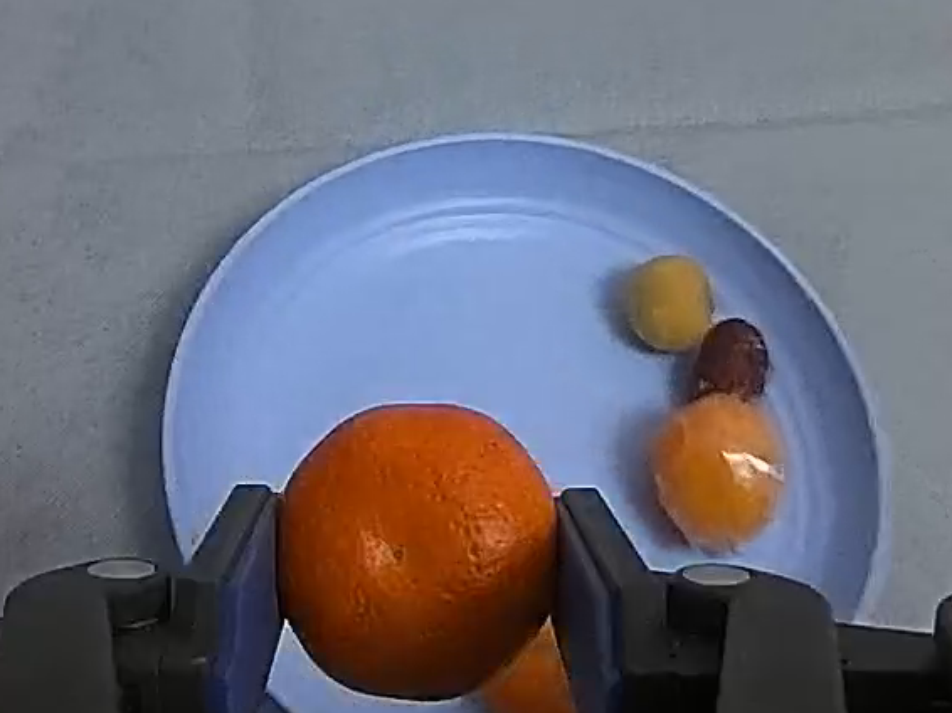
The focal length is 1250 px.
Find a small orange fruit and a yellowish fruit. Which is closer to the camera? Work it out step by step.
Small orange fruit: pixel (419, 515), depth ≈ 13.0 cm
Yellowish fruit: pixel (671, 295), depth ≈ 35.8 cm
Depths: 13.0 < 35.8
Closer: small orange fruit
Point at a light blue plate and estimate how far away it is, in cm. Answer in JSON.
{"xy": [438, 271], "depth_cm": 36.8}
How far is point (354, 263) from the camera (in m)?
0.362
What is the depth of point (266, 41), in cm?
42.1
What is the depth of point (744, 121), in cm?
42.7
